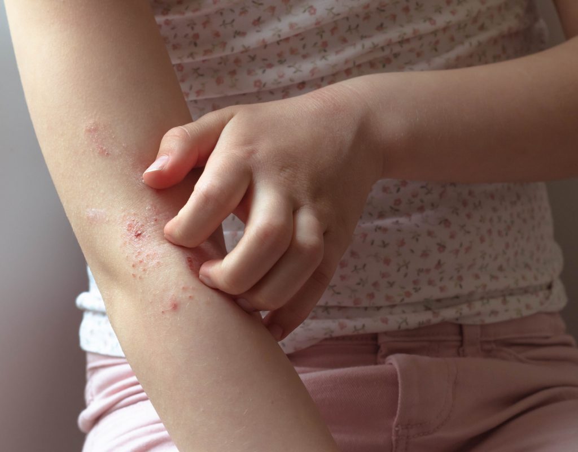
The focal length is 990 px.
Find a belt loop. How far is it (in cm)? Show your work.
Position in the image: (471, 340)
Edge pixels: (471, 325), (471, 356)
Apparent size = 356 − 325 = 31 px
Actual size ≈ 1.8 cm
Depth = focal length × actual size / apparent size = 990 × 1.8 / 31 = 57.5 cm
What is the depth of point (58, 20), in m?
0.481
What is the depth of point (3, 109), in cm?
64.9
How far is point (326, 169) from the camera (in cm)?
45.9
